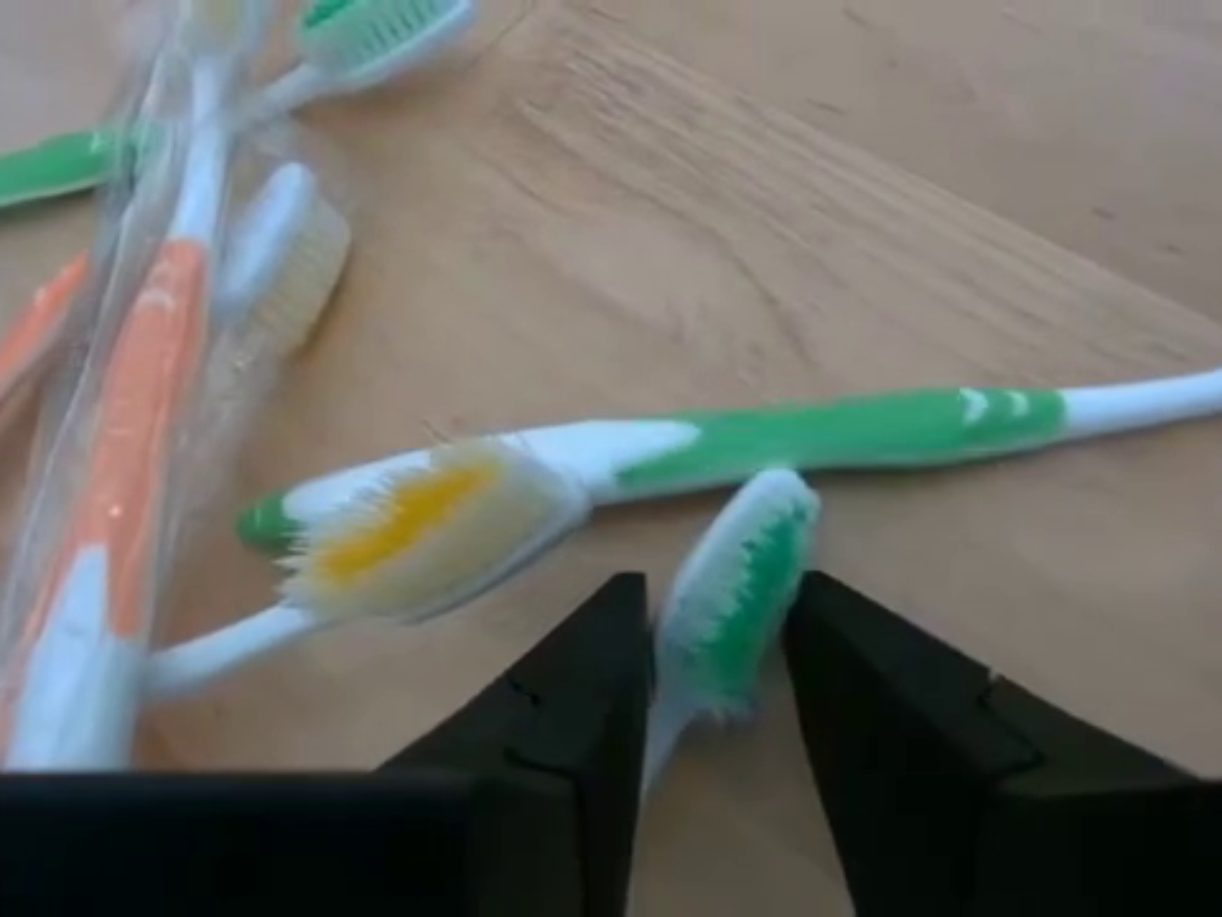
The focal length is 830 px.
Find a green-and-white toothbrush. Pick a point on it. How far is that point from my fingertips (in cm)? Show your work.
Where the fingertips would meet: pixel (717, 604), depth ≈ 10.9 cm
Green-and-white toothbrush: pixel (734, 592), depth ≈ 10.0 cm
Forward = object depth - fingertip depth = 10.0 - 10.9 = -0.9 cm
Right of the fingertips ≈ 0.1 cm
Down from the fingertips ≈ -0.3 cm
Distance = √(forward² + right² + down²) = √((-0.9)² + 0.1² + (-0.3)²) = 1.0 cm
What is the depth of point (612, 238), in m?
0.135
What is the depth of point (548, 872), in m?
0.047
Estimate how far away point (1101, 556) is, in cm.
10.5
